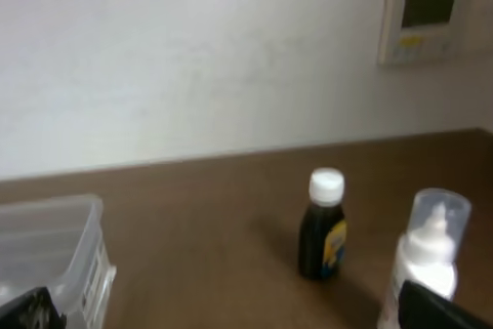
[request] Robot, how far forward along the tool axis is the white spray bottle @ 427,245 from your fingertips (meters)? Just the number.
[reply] 0.107
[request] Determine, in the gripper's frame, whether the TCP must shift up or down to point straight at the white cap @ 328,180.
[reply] down
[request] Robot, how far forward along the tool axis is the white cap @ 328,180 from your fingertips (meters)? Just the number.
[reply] 0.202
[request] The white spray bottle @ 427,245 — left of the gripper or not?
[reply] no
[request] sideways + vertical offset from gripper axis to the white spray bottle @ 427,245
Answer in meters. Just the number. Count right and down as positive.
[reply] 0.139, 0.054
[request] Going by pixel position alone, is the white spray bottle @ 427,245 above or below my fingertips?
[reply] above
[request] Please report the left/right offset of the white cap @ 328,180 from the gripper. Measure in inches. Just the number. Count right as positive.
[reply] 4.1
